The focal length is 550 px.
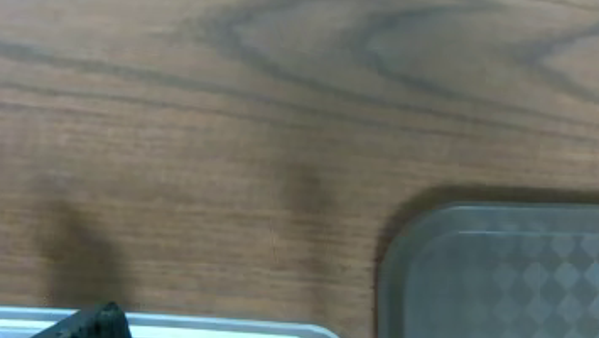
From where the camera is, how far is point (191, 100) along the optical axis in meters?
0.336

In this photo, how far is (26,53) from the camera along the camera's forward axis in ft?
1.157

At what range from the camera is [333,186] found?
0.314 m

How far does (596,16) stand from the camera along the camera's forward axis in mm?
340

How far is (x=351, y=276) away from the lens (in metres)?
0.297

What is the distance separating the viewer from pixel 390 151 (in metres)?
0.318

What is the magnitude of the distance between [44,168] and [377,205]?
0.610ft

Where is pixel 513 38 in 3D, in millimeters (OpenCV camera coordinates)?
(140, -85, 338)

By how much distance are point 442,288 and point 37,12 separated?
29.6 centimetres

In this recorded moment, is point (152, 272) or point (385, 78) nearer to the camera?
point (152, 272)

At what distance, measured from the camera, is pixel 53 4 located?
1.192 ft

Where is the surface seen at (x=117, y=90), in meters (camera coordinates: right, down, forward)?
(-0.106, -0.047, 0.341)

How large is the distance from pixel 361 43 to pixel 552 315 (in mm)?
195

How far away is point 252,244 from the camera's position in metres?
0.307

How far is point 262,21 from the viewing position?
35.1 centimetres

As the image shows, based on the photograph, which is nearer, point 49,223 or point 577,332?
point 577,332

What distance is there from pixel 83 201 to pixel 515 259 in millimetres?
239

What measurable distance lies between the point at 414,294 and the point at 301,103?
128mm

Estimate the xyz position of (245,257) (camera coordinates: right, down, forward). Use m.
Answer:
(-0.027, 0.047, 0.304)

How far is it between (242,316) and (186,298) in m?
0.031

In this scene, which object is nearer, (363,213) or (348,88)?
(363,213)
